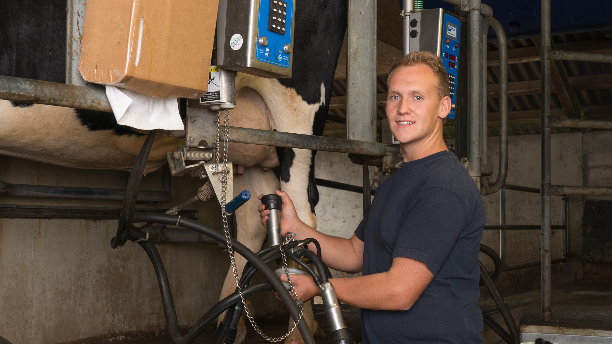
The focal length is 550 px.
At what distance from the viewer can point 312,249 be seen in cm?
166

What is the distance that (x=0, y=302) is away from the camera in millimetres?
2199

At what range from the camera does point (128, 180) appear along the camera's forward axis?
1.39 meters

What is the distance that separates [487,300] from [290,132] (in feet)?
6.39

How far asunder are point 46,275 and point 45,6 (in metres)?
1.22

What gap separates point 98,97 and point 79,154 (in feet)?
3.16

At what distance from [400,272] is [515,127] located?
6.97 metres

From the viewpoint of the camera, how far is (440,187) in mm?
1275

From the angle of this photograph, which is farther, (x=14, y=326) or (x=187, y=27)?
(x=14, y=326)

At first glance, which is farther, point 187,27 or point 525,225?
point 525,225

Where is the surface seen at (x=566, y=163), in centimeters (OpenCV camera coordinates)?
(347, -12, 732)

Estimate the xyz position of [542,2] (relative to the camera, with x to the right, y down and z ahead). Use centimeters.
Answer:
(118, -85, 275)

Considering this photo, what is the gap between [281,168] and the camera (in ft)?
7.91

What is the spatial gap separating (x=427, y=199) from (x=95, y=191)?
1.76 m

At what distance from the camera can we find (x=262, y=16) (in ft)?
4.66

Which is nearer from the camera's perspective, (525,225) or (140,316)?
(140,316)

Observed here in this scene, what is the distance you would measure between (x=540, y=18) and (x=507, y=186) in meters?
1.82

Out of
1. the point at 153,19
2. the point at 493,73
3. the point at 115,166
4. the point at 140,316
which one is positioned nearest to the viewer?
the point at 153,19

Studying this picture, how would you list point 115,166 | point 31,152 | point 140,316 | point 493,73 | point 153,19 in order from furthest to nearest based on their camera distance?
1. point 493,73
2. point 140,316
3. point 115,166
4. point 31,152
5. point 153,19

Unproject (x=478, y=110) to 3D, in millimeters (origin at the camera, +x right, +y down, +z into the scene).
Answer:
(801, -286, 2555)

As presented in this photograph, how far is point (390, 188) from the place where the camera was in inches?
58.6

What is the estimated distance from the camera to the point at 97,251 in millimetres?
2584

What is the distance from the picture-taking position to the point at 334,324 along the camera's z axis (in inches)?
50.4
